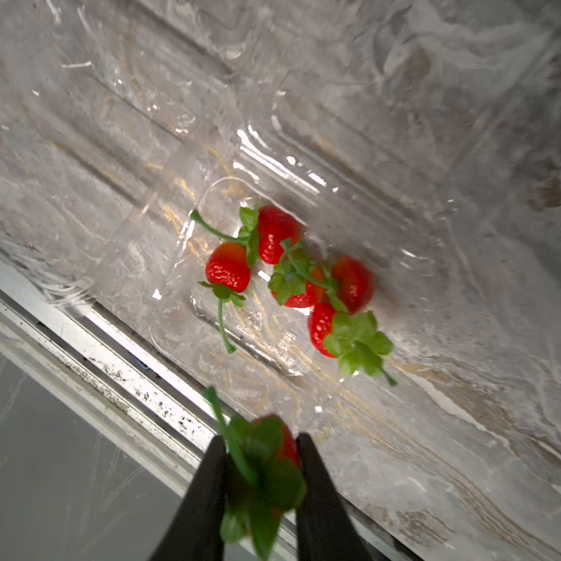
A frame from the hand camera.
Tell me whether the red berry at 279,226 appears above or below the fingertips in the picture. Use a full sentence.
The red berry at 279,226 appears above the fingertips in the picture.
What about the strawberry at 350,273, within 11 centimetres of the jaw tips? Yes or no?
yes
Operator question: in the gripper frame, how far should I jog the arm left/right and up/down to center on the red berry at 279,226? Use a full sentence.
The sideways and vertical offset from the gripper's axis to the red berry at 279,226 is 5 millimetres right and 39 millimetres up.
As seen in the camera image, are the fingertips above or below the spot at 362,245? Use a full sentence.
The fingertips appear below the spot at 362,245 in the camera image.
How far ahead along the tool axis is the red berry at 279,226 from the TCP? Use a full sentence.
In the pointing direction, the distance still to close between the jaws and the red berry at 279,226 is 86 millimetres.
